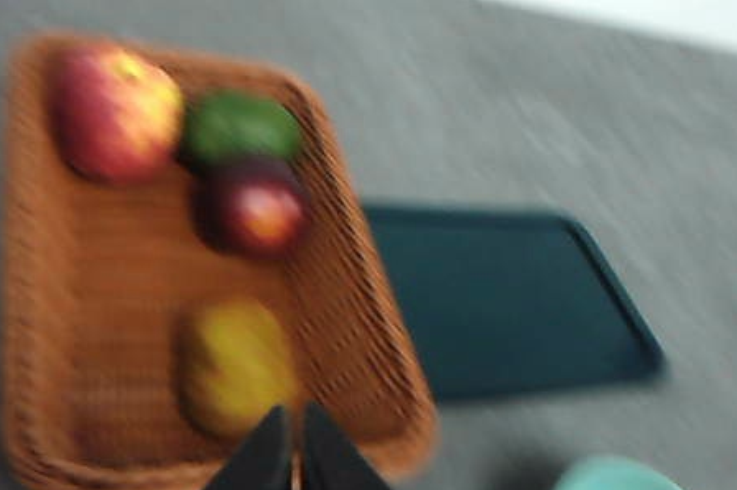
Query: 10 cm wide hole, the red-and-yellow apple seen at column 117, row 106 pass or not
(A) Yes (B) No
Result: A
Query: If you measured straight from the red-and-yellow apple seen at column 117, row 106 to the green fruit seen at column 231, row 124 with a ruler, what would you get?
(A) 3 cm (B) 7 cm (C) 4 cm (D) 13 cm
Result: B
